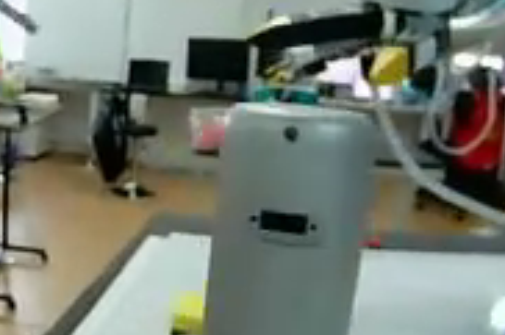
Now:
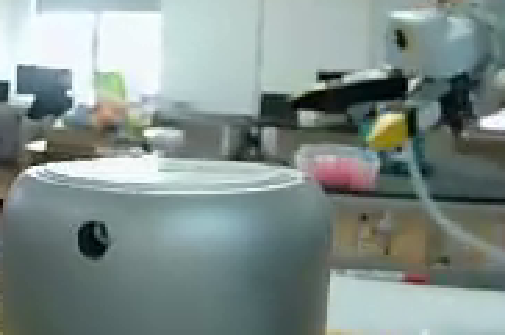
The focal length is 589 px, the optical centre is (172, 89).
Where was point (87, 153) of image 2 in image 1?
out of view
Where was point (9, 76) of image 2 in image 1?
out of view
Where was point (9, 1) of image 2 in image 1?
out of view
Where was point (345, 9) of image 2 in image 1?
out of view
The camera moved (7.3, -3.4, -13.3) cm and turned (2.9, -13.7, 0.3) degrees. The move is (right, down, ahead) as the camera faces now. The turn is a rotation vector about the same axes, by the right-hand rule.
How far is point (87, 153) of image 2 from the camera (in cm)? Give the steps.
In image 1: out of view, so can't triangulate
Depth ~ 226.2 cm
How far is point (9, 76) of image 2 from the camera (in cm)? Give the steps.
In image 1: out of view, so can't triangulate
Depth ~ 613.1 cm
